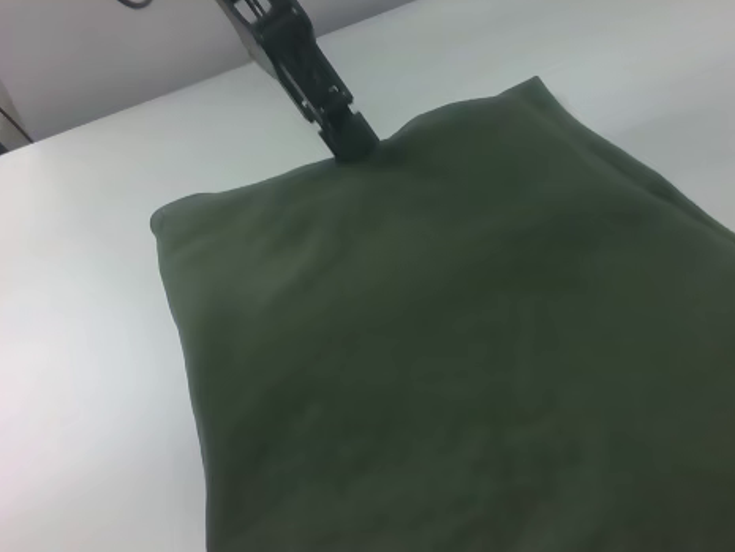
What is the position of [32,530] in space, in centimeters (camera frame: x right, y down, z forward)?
(-13.2, 10.0, 38.0)

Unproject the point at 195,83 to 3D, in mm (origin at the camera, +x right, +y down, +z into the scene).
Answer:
(-138, -155, 774)

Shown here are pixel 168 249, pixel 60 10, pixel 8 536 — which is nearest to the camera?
pixel 8 536

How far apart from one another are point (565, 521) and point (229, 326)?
18.9cm

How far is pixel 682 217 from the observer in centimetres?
41.4

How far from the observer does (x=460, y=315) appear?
0.40 meters

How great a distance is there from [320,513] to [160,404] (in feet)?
0.40

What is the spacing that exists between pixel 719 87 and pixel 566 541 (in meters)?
0.31

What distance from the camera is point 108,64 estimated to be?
75.3 centimetres

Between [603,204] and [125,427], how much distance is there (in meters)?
0.23

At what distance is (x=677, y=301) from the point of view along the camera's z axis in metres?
0.37

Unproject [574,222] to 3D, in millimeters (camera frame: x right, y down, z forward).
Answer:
(93, -24, 429)

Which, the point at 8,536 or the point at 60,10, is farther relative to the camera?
the point at 60,10

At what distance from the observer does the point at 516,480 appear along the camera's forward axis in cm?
31.9

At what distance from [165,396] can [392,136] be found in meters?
0.20

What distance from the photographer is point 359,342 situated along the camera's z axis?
1.309 ft

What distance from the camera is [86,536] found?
368 mm

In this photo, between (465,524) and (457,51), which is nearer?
(465,524)

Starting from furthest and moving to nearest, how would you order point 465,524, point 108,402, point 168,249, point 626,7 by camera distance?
point 626,7
point 168,249
point 108,402
point 465,524

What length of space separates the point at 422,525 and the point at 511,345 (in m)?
0.09

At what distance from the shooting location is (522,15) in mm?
675

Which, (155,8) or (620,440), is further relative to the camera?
(155,8)

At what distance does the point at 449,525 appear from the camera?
1.014 feet
